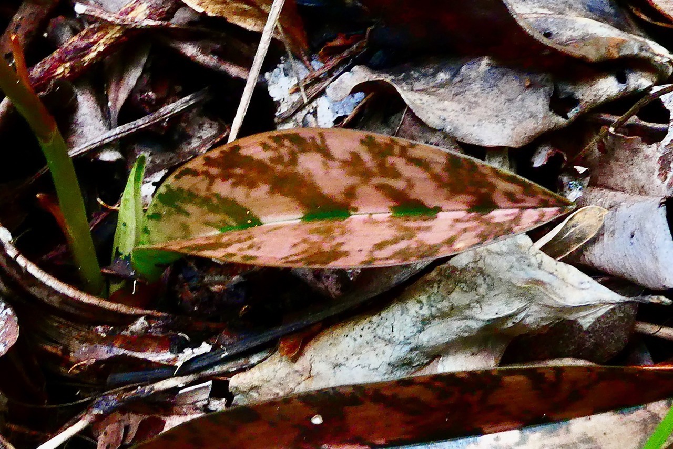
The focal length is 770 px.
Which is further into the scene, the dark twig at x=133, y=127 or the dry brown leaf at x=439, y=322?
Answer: The dark twig is the farther one.
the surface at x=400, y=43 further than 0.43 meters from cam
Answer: no
